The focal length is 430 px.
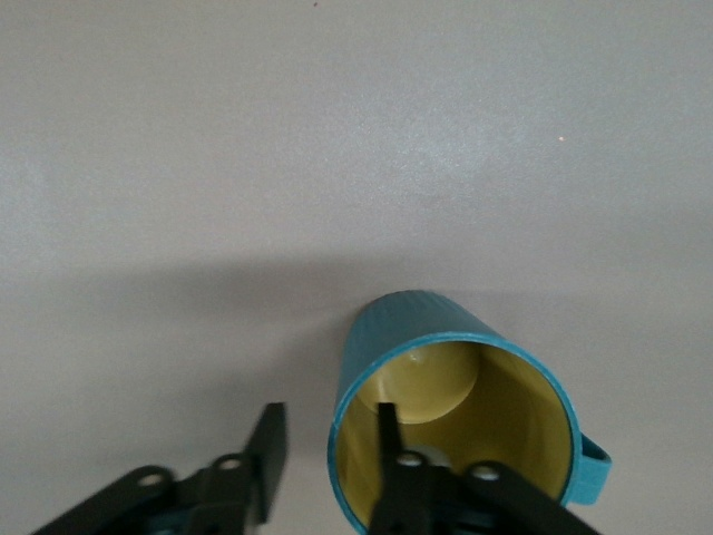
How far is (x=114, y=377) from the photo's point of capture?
230 millimetres

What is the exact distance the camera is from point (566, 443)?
0.141 meters

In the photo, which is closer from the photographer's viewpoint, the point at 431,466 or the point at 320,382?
the point at 431,466

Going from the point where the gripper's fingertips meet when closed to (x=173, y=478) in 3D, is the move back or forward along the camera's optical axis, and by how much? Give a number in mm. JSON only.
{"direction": "back", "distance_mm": 52}

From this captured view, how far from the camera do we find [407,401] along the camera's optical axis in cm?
22.9

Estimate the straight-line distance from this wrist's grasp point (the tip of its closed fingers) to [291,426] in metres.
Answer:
0.079

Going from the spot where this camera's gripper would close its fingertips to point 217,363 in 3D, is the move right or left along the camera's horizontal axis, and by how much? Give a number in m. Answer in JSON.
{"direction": "left", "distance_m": 0.064}

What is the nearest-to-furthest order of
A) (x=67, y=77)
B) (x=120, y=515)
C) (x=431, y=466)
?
(x=120, y=515) < (x=431, y=466) < (x=67, y=77)

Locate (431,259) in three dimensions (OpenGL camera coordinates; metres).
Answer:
(0.037, 0.005, -0.222)

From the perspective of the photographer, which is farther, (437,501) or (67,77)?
(67,77)

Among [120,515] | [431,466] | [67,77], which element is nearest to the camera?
[120,515]

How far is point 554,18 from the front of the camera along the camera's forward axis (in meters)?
0.207

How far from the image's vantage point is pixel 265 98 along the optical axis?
8.33 inches

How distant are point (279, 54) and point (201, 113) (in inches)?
1.89

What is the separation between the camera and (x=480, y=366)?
225mm

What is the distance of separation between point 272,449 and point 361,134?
149 mm

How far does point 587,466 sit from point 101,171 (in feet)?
0.823

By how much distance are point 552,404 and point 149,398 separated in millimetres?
200

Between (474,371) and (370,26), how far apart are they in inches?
7.14

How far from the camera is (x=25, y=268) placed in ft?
0.729

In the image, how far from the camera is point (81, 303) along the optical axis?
225 mm

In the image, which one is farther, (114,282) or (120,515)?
(114,282)

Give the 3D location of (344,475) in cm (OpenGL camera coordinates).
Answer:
(-0.5, -7.0, -14.6)

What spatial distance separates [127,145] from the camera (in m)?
0.214

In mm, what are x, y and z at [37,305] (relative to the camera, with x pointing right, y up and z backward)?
(-170, -19, -225)

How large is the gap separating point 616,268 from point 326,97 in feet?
0.565

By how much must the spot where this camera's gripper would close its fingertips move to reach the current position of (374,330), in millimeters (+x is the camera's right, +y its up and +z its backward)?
(17, 35, -9)
